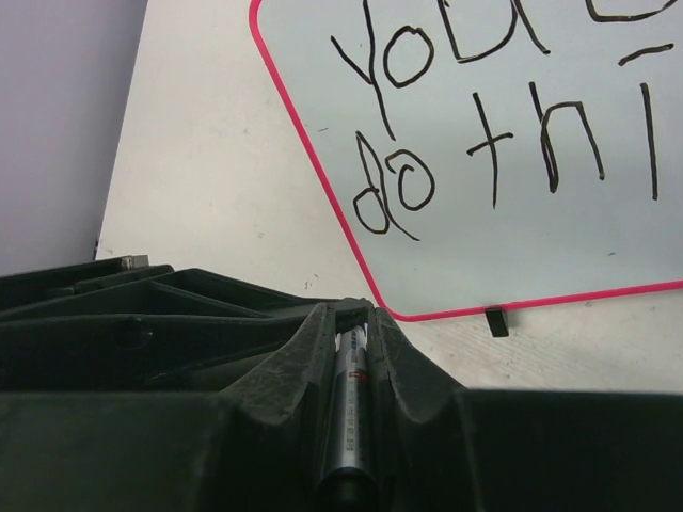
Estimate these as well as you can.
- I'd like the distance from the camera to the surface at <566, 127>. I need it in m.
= 0.277
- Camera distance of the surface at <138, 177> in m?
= 0.637
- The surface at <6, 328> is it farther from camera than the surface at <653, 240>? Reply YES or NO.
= NO
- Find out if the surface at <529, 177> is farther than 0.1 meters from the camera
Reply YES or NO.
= YES
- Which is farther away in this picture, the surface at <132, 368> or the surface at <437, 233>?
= surface at <437, 233>
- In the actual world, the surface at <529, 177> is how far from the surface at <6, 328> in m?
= 0.287
